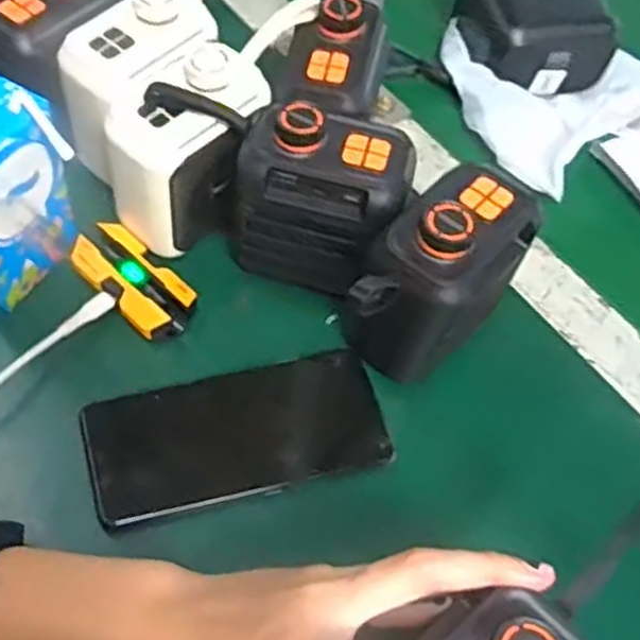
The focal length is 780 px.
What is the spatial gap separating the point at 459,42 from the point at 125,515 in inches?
15.96

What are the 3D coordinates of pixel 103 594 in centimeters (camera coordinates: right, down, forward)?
(-9.2, 11.7, 31.4)

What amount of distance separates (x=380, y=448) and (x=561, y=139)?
239mm

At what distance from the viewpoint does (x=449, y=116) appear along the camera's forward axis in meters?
0.57

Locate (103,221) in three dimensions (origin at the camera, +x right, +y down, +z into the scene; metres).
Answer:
(-0.129, -0.058, 0.460)

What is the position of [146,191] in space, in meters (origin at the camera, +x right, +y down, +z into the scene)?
(-0.093, -0.068, 0.419)

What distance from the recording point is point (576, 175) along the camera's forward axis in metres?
0.56

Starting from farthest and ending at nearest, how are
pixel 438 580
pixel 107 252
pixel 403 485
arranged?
pixel 107 252, pixel 403 485, pixel 438 580

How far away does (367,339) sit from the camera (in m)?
0.42

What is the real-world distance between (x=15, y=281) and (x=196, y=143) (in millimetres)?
127

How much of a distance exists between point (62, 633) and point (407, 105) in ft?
1.36

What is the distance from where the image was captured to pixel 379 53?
45.6 centimetres

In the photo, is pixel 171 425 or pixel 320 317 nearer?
pixel 171 425

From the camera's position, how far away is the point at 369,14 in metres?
0.47

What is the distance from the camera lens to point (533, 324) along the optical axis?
0.47m

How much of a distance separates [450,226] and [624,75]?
10.85 inches

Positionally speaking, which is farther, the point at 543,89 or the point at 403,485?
the point at 543,89

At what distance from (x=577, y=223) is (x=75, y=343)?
0.34 metres

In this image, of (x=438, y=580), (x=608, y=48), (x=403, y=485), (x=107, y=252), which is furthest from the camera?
(x=608, y=48)

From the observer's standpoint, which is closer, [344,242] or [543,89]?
[344,242]

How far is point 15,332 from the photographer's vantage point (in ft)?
1.47

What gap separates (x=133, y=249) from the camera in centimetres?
44.9

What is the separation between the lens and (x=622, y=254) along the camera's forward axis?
545 millimetres
